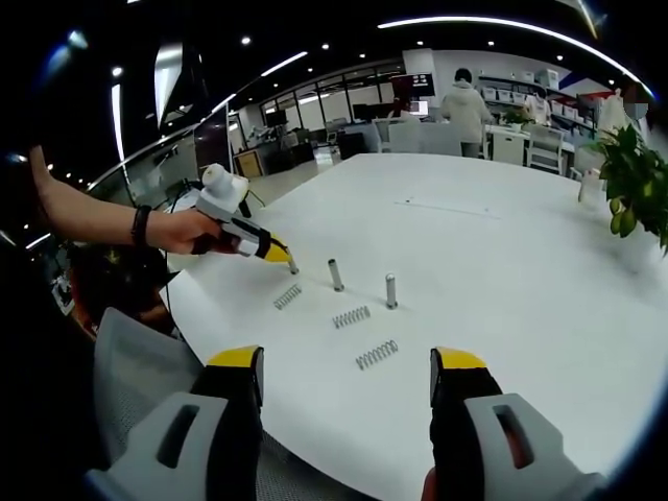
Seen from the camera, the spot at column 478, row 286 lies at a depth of 29.7 cm.
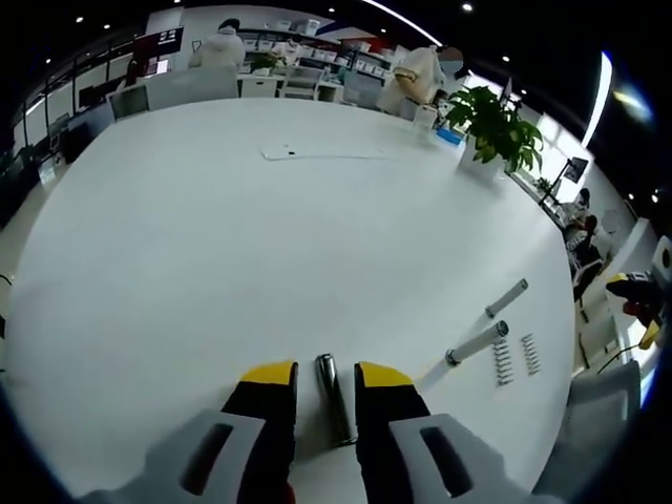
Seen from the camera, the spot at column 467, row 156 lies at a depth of 58.2 cm.
